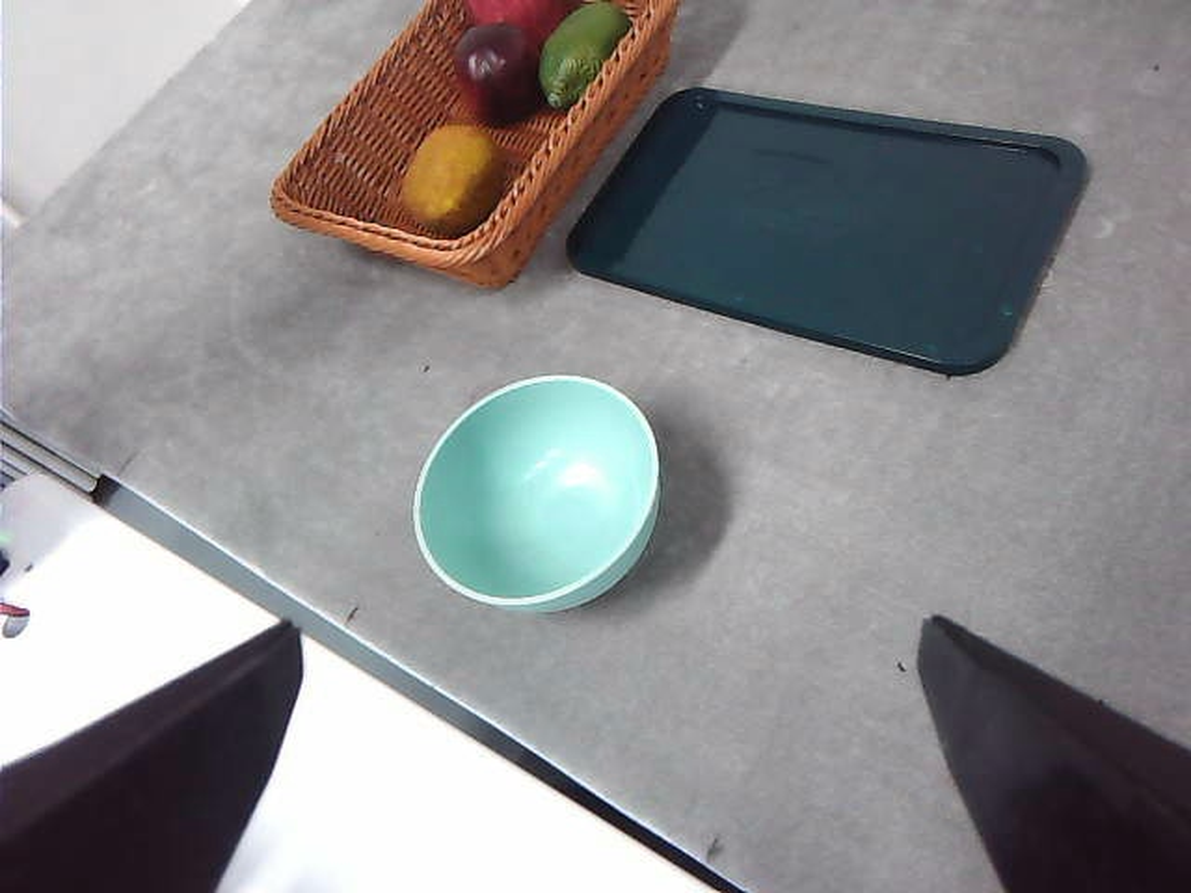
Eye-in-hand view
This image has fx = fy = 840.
Q: Which is more close to camera, the dark red-purple fruit at [497, 62] or the flat dark green rectangular plate?
A: The flat dark green rectangular plate
Q: Checking: how far is the green fruit at [581, 49] from my camera right now in m? Roughly is fine.
A: 0.54 m
Q: How far away does the orange-brown fruit sit from the point where this was shot in m? Roughly is fine.
A: 0.52 m
Q: what length is the flat dark green rectangular plate
(in m) Roughly is fine.
A: 0.27 m
